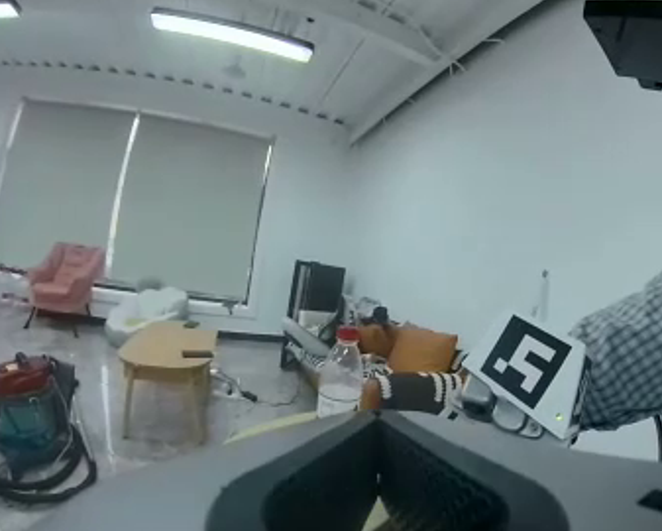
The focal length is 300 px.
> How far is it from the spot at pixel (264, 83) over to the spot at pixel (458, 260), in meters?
roughly 2.94 metres
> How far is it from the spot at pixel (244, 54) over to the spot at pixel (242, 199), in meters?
roughly 1.68 metres
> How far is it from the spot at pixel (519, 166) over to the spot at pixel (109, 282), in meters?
roughly 4.23 metres
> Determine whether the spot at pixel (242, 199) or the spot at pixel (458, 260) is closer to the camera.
It's the spot at pixel (458, 260).
